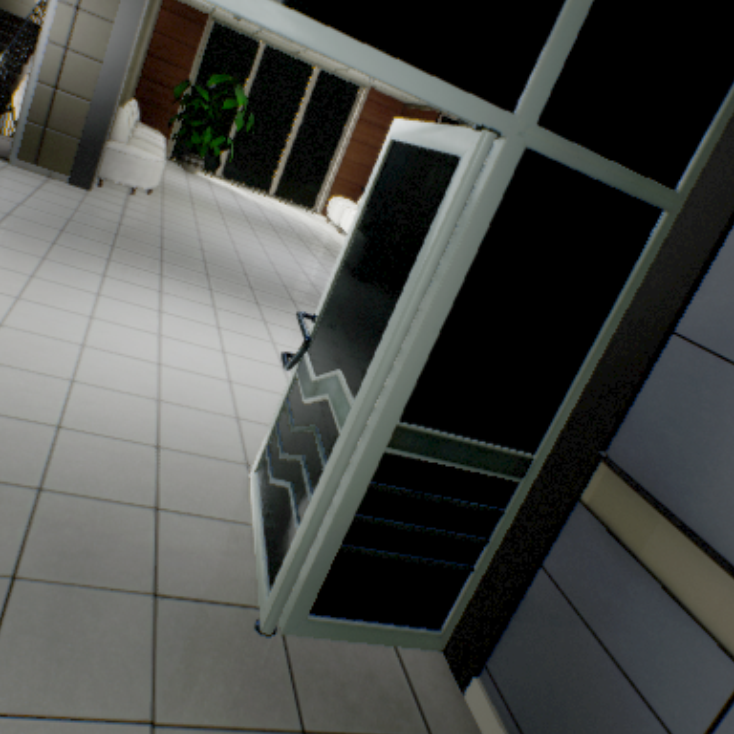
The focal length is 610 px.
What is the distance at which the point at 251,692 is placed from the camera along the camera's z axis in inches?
86.2

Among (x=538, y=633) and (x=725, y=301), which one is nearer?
(x=725, y=301)

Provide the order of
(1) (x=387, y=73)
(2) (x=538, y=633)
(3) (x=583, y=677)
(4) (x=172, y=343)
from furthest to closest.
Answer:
(4) (x=172, y=343)
(2) (x=538, y=633)
(3) (x=583, y=677)
(1) (x=387, y=73)

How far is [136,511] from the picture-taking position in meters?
2.71

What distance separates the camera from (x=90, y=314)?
429 cm

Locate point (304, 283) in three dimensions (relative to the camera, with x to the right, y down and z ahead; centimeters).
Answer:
(-84, -111, 776)

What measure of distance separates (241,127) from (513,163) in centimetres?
1189

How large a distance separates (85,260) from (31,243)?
18.4 inches

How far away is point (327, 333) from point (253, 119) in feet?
38.3

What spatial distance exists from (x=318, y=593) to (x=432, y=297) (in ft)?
4.12

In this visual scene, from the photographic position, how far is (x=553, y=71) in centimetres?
181

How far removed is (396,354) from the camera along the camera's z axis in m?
2.06

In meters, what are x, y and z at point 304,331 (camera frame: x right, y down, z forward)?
(-0.29, -0.17, 2.71)

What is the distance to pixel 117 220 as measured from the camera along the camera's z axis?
6.88 meters

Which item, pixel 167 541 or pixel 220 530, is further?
pixel 220 530

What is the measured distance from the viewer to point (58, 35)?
22.2ft

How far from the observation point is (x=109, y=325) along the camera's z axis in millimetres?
4256

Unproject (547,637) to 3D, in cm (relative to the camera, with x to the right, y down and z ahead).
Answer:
(62, 93, 234)

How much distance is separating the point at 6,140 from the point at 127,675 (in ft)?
29.7

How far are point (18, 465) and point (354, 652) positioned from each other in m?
1.62

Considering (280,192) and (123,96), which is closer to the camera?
(123,96)

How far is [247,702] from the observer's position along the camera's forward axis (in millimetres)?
2153

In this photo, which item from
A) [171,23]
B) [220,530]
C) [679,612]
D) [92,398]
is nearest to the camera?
[679,612]
